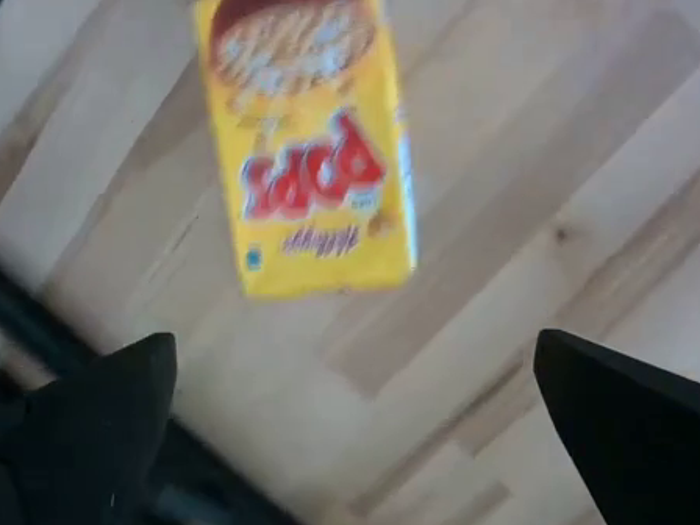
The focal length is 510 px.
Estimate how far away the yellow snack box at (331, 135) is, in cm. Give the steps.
Actual size ≈ 7.7 cm
Edge pixels: (215, 153), (406, 125)
Size in pixels = sqrt((406 - 215)^2 + (153 - 125)^2) = 193 px
Depth = focal length * actual size / size in pixels = 510 * 7.7 / 193 = 20.3 cm
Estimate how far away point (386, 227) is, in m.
0.205
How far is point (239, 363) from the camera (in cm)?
27.2
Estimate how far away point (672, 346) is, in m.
0.232
